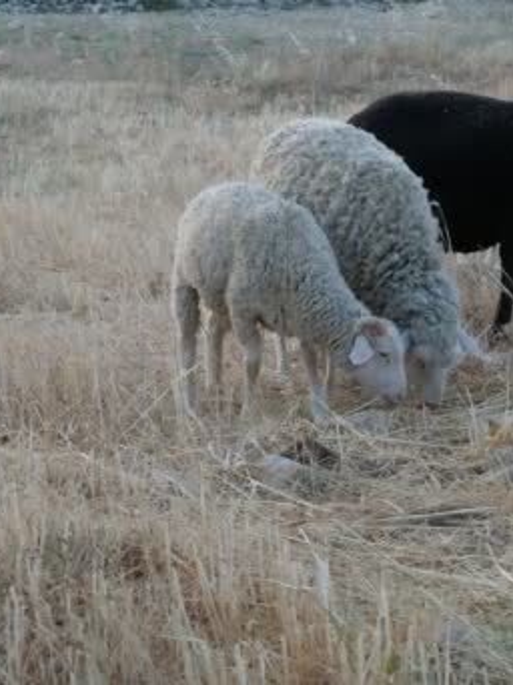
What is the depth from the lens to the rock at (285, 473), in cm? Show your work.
Opposite edges: (257, 463), (304, 480)
Physical span parallel to the image plane ≈ 22.2 cm
Span in pixels = √((304 − 257)² + (480 − 463)²) = 50 px
Focal length ≈ 1230 px
Distance from the camera = focal length × physical span ÷ span in pixels = 1230 × 22.2 ÷ 50 = 546.1 cm
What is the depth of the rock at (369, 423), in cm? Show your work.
Opposite edges: (344, 418), (394, 418)
Physical span parallel to the image plane ≈ 26.4 cm
Span in pixels = 394 − 344 = 50 px
Distance from the camera = focal length × physical span ÷ span in pixels = 1230 × 26.4 ÷ 50 = 649.4 cm
